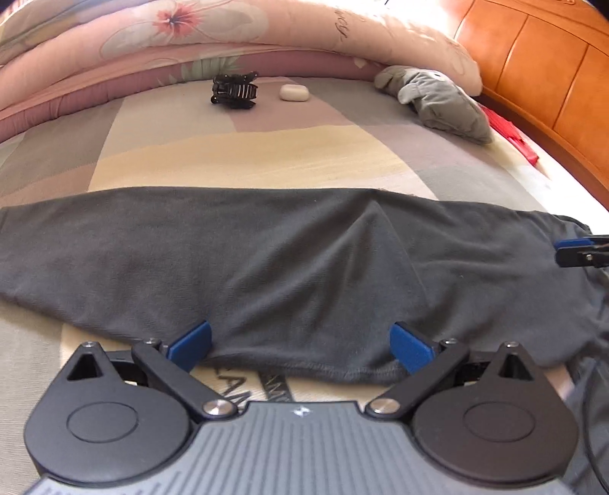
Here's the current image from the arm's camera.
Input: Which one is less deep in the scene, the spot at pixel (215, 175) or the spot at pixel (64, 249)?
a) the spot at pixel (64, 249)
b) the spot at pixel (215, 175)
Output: a) the spot at pixel (64, 249)
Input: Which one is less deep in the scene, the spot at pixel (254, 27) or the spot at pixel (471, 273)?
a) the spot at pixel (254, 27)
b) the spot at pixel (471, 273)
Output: b) the spot at pixel (471, 273)
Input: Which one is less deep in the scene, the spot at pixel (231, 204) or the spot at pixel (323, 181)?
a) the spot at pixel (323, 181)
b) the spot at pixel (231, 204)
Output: b) the spot at pixel (231, 204)
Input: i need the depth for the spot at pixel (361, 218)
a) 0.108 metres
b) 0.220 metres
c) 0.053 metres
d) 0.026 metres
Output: b) 0.220 metres
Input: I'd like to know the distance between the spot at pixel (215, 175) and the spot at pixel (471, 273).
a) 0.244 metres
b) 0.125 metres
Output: a) 0.244 metres
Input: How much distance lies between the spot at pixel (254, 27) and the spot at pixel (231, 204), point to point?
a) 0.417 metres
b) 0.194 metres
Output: a) 0.417 metres
